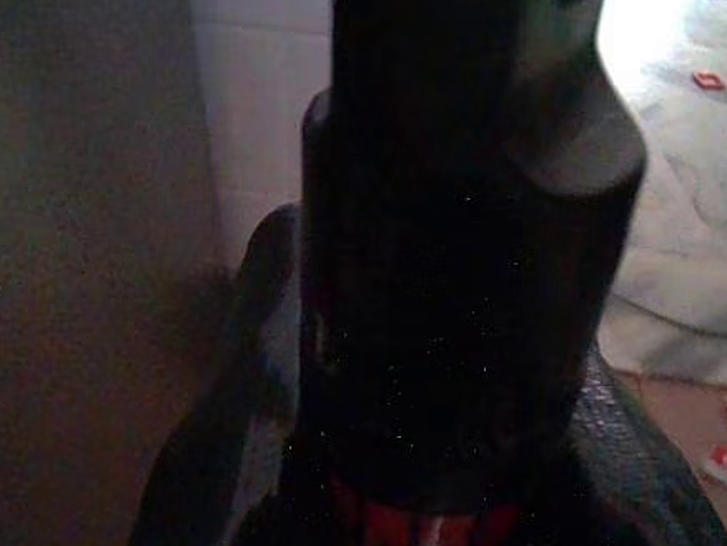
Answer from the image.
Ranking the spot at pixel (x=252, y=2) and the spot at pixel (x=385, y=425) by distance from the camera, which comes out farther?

spot at pixel (x=252, y=2)

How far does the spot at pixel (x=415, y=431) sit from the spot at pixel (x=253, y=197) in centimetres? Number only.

90.6

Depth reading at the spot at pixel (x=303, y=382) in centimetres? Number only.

6.3

